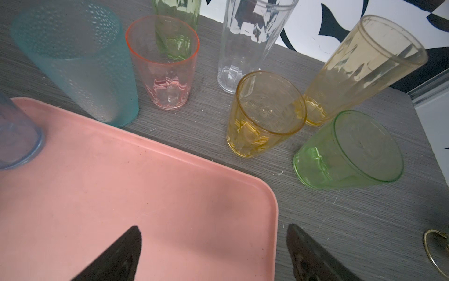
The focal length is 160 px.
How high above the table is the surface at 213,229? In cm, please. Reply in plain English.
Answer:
It's 0.0 cm up.
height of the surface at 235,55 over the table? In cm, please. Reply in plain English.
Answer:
Its height is 7.0 cm.
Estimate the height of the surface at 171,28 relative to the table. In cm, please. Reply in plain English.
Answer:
It's 8.1 cm up.
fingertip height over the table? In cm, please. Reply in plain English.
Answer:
The tips are 10.9 cm up.
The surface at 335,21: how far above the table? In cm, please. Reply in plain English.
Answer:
Its height is 6.0 cm.
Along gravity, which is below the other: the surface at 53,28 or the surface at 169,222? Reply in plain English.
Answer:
It's the surface at 169,222.
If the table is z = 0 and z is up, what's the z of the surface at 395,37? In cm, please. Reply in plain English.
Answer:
It's 13.0 cm up.
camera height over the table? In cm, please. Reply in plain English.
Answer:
The camera is at 21.4 cm.
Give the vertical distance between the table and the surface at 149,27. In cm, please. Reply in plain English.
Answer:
Its height is 8.3 cm.
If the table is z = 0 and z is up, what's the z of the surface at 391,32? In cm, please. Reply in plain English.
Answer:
It's 13.2 cm up.
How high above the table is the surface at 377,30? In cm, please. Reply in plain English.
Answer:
It's 12.9 cm up.
